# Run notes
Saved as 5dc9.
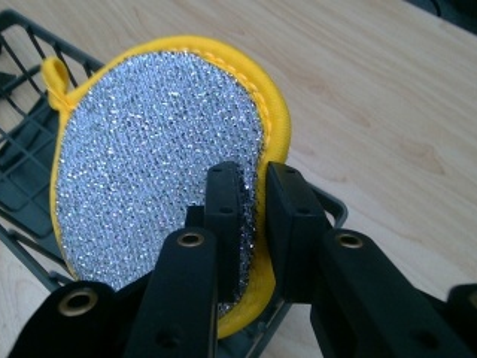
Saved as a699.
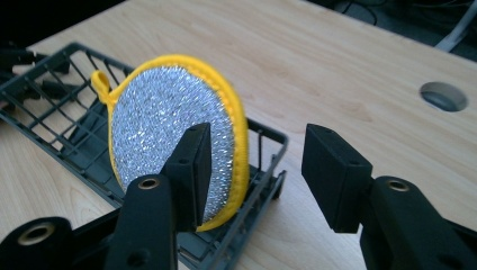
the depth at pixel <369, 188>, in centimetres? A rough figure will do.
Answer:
7
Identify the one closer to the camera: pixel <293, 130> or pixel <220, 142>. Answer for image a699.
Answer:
pixel <220, 142>
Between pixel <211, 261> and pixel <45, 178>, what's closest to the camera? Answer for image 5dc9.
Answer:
pixel <211, 261>
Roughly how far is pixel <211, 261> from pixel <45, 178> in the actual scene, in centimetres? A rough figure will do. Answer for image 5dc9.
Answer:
21
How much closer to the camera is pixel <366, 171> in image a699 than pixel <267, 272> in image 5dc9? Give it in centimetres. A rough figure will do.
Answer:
3
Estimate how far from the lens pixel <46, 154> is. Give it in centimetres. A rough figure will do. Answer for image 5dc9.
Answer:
23
